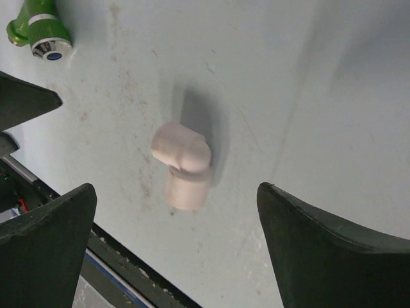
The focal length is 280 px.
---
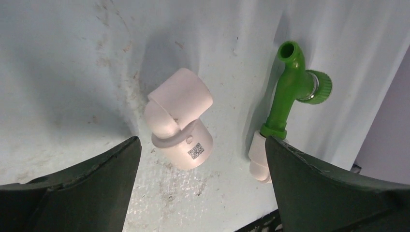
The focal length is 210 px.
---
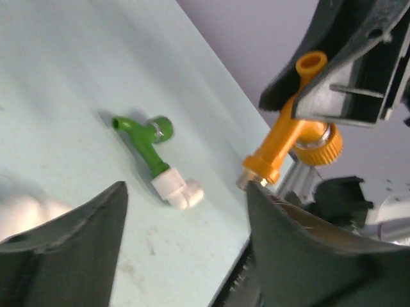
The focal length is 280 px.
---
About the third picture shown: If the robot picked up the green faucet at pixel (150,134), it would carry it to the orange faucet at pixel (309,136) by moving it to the right in the frame.
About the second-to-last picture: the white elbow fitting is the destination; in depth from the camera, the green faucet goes closer
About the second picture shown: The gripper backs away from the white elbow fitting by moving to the right.
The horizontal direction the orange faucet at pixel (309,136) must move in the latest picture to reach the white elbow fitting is left.
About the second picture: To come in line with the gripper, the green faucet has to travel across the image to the left.
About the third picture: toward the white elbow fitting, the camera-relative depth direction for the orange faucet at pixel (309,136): farther
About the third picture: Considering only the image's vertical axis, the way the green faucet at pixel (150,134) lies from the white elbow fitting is up.
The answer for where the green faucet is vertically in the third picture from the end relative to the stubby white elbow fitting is up.
